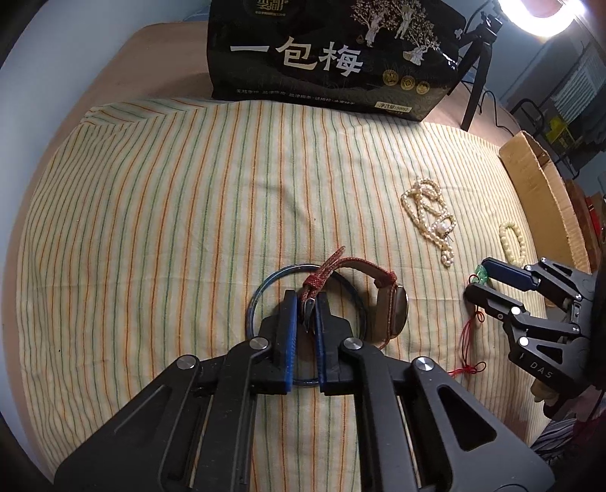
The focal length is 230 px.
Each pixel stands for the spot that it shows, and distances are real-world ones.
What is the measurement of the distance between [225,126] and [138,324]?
152mm

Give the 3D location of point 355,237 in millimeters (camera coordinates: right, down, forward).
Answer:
(33, -1, 149)

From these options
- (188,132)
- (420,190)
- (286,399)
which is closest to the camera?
(286,399)

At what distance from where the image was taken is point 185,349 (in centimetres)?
10.4

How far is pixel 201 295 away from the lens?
0.382 ft

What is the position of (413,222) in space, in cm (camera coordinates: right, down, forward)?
(8.4, -1.3, 16.5)

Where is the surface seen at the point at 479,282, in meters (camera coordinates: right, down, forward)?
(0.151, 0.037, 0.156)

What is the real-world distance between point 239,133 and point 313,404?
189 millimetres

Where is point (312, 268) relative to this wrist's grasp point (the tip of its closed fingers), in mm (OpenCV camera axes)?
(5, -18, 5)

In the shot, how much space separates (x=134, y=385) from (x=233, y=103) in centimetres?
21.6

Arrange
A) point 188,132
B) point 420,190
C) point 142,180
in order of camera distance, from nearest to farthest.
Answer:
point 142,180, point 188,132, point 420,190

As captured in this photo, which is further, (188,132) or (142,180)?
(188,132)

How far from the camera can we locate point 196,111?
15.9 cm

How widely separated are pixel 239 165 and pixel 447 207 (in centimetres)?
17.6

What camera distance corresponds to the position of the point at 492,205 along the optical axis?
0.201 metres

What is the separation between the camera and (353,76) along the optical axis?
16.4cm

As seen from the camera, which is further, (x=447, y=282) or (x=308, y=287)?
(x=447, y=282)

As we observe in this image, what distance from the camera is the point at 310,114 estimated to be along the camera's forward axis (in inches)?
7.19

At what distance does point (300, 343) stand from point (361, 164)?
0.137 metres

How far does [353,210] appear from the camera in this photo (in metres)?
0.156

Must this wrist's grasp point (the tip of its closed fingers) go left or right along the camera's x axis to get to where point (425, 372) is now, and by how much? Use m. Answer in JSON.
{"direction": "right", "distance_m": 0.040}

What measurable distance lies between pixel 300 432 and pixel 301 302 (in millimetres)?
80

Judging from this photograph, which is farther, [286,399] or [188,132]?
[188,132]

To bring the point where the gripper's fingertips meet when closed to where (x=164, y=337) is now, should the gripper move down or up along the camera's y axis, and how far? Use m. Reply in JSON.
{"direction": "down", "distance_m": 0.019}

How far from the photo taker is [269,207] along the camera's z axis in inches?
5.64

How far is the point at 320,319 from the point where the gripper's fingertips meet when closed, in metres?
0.034

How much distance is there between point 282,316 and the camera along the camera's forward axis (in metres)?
0.097
